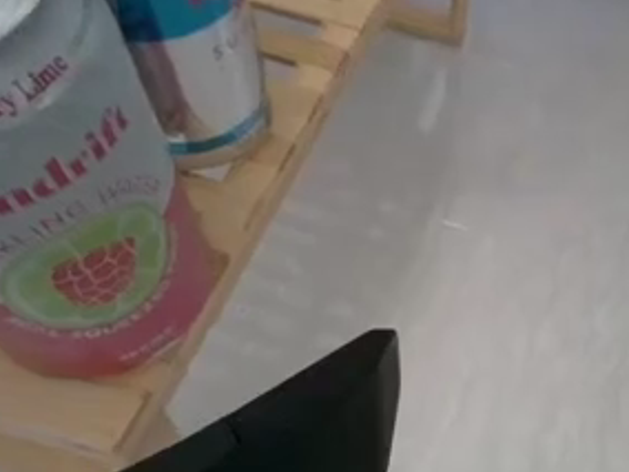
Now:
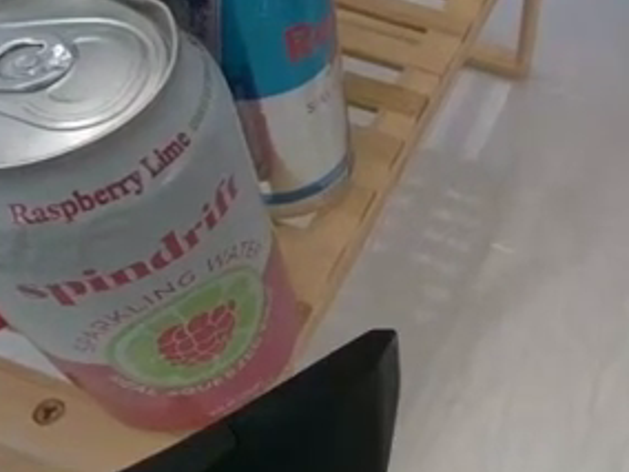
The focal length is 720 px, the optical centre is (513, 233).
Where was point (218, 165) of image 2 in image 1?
[102, 93]
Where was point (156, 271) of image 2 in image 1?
[40, 200]
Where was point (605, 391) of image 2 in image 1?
[540, 345]
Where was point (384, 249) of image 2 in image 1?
[317, 213]
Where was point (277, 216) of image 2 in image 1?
[188, 165]
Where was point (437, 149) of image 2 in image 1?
[370, 114]
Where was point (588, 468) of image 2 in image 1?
[523, 420]
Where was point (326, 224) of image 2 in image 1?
[242, 176]
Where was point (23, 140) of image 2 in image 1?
out of view
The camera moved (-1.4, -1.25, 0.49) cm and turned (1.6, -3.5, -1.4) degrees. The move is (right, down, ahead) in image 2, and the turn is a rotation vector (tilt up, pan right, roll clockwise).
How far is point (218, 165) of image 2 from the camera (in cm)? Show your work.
Same point in image 1: (102, 93)
Lens distortion: small
Corrected for the turn = (102, 93) rotated by (-1.6, 3.5, 1.4) degrees = (163, 109)
Shift in y = 109 - 165 = -56 px
Pixels from centre = 109 - 233 = -124 px
Depth = (focal length · move down - pixels from centre · move ahead) / shift = (720 · (-1.25) - (-124) · 0.49) / (-56) = (-900 - (-60.76)) / (-56) = -839.24 / (-56) = 15.0 cm
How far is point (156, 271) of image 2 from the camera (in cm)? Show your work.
Same point in image 1: (40, 200)
Lens distortion: small
Corrected for the turn = (40, 200) rotated by (-1.6, 3.5, 1.4) degrees = (102, 210)
Shift in y = 210 - 271 = -61 px
Pixels from centre = 210 - 233 = -23 px
Depth = (focal length · move down - pixels from centre · move ahead) / shift = (720 · (-1.25) - (-23) · 0.49) / (-61) = (-900 - (-11.27)) / (-61) = -888.73 / (-61) = 14.6 cm
